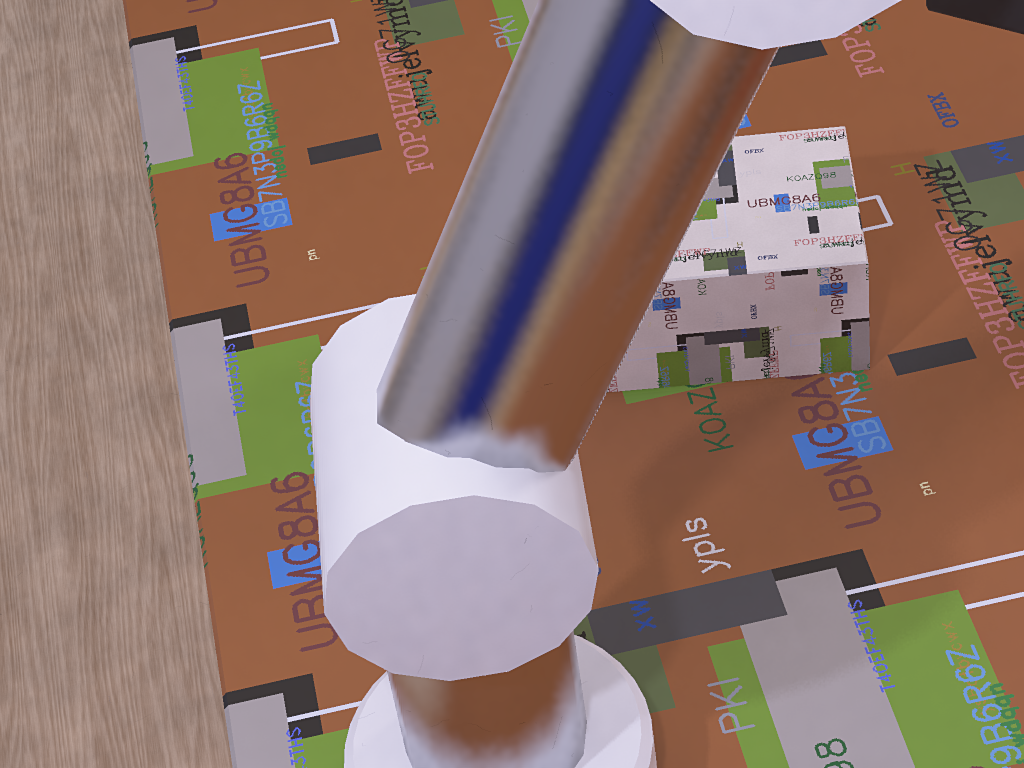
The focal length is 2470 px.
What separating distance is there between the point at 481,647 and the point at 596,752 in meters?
0.12

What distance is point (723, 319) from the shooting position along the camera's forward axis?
105.4cm

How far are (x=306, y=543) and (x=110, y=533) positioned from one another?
1353 millimetres

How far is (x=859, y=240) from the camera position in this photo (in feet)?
3.42

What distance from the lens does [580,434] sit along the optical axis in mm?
775

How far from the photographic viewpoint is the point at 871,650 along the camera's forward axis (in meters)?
0.97

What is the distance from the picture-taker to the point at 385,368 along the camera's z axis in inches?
31.14

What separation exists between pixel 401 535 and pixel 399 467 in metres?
0.02

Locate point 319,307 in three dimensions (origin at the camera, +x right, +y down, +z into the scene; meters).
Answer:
(-0.089, -0.035, 1.146)

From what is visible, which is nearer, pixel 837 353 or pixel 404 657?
pixel 404 657

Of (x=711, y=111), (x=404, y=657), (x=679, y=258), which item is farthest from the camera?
(x=679, y=258)

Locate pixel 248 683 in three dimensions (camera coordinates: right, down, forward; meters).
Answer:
(-0.106, 0.120, 0.991)

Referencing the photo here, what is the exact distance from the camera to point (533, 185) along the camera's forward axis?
0.70 m

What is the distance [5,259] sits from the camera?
2.67m

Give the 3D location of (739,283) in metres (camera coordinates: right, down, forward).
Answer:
(0.096, -0.042, 1.040)

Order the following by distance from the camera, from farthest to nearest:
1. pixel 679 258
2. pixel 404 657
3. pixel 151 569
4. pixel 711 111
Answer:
pixel 151 569, pixel 679 258, pixel 404 657, pixel 711 111

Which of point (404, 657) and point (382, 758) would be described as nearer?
point (404, 657)

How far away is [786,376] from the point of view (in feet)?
3.54

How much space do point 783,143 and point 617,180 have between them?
1.354 feet

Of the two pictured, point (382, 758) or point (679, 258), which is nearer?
point (382, 758)

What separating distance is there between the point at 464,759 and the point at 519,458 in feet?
0.50

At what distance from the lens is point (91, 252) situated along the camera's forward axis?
104.68 inches

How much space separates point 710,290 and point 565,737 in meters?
0.24
